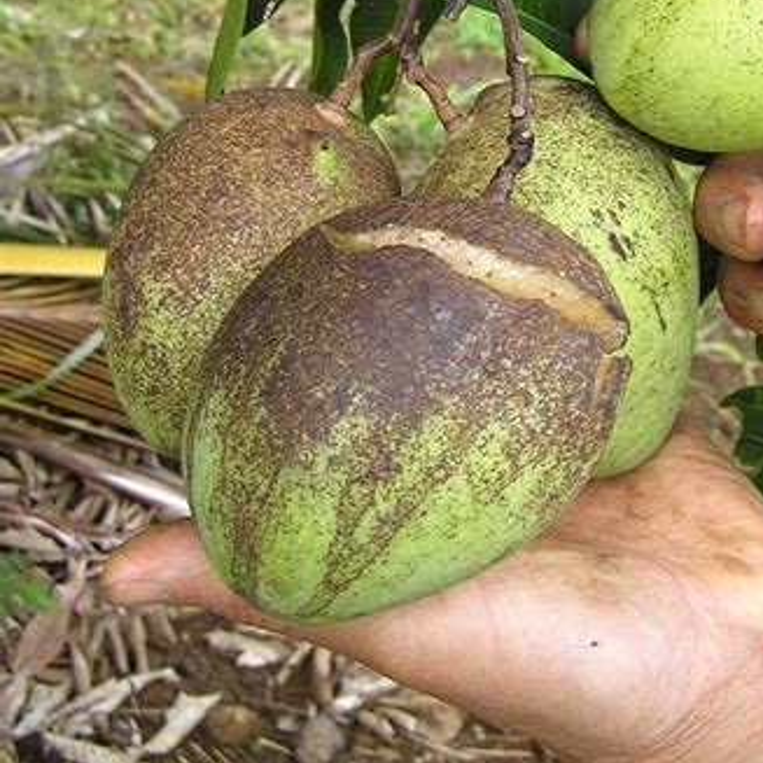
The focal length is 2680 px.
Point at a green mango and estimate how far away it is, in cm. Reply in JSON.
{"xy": [400, 407], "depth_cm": 55.4}
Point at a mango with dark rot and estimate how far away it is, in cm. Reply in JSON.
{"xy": [607, 222], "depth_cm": 62.9}
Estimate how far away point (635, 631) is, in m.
0.69
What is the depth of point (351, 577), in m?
0.57
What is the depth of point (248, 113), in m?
0.65
